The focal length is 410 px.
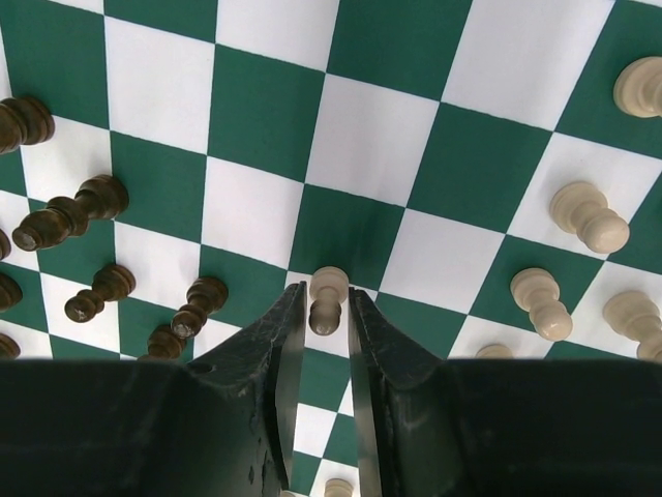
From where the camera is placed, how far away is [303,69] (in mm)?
127

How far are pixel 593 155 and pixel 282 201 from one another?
104 mm

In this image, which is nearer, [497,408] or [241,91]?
[497,408]

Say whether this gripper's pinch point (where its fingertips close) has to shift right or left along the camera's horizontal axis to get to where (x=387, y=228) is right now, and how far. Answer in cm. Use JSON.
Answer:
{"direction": "right", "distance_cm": 2.3}

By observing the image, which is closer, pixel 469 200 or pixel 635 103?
pixel 635 103

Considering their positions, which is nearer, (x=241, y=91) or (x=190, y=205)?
(x=241, y=91)

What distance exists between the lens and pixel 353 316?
0.114 meters

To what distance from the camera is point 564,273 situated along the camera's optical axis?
0.147 meters

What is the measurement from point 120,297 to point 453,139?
0.479 ft

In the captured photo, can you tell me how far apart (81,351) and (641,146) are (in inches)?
9.82

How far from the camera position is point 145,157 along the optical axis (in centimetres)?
14.8

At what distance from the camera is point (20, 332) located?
20.0cm

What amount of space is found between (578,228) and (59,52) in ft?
0.579

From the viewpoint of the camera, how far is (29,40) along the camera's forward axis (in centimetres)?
13.4

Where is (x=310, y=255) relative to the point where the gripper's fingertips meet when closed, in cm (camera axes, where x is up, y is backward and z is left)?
(1.5, -0.8, 0.6)

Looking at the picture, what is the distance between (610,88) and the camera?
0.119 metres

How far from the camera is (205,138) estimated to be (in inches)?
5.59

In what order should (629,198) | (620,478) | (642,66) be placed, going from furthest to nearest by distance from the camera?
(629,198)
(642,66)
(620,478)

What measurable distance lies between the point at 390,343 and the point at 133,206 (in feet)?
0.392

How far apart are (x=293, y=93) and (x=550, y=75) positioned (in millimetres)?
79

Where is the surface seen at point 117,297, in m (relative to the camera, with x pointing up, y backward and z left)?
(-0.021, -0.168, 0.090)

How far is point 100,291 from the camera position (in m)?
0.162

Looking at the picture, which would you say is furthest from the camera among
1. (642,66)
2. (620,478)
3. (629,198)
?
(629,198)

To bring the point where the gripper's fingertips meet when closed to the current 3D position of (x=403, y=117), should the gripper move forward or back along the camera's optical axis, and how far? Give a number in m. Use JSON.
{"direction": "back", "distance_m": 0.019}

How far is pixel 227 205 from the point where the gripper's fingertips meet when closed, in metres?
0.050

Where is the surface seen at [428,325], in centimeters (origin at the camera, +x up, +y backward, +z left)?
(-3.2, -16.6, -3.9)

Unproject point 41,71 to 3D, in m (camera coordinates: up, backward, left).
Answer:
(0.061, -0.139, 0.101)
